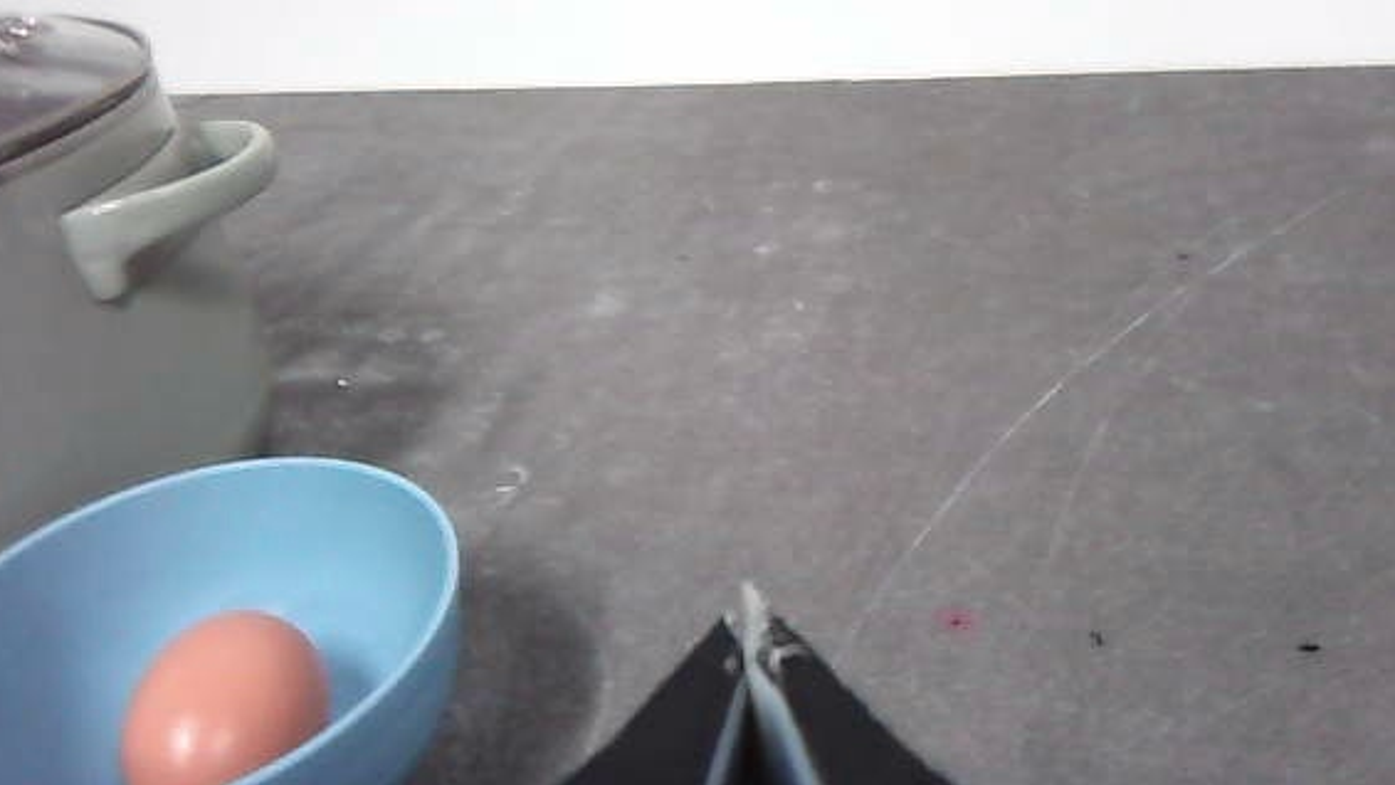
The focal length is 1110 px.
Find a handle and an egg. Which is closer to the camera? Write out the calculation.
Handle: at (169, 203), depth ≈ 28.9 cm
Egg: at (228, 704), depth ≈ 25.2 cm
Comparison: 25.2 < 28.9
Closer: egg
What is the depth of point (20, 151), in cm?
27.6
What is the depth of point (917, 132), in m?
0.658
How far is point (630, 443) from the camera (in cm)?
40.1
